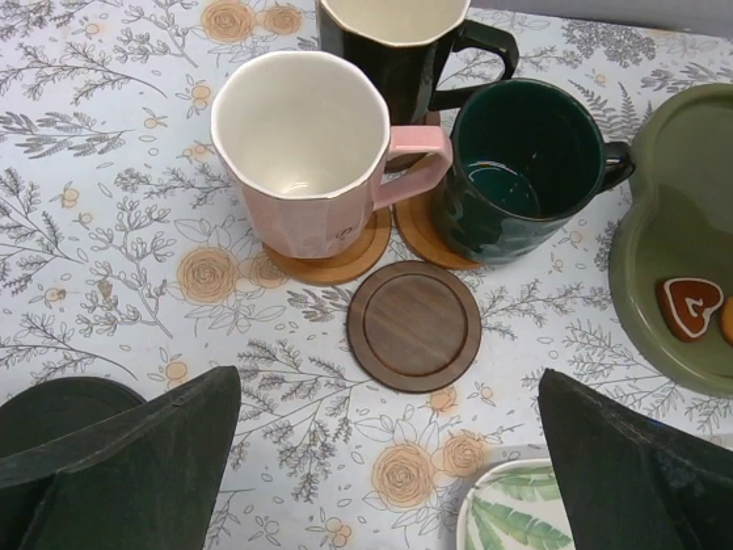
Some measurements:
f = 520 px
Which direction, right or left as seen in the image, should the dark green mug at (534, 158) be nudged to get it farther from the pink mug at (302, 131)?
right

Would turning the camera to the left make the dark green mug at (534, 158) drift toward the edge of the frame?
yes

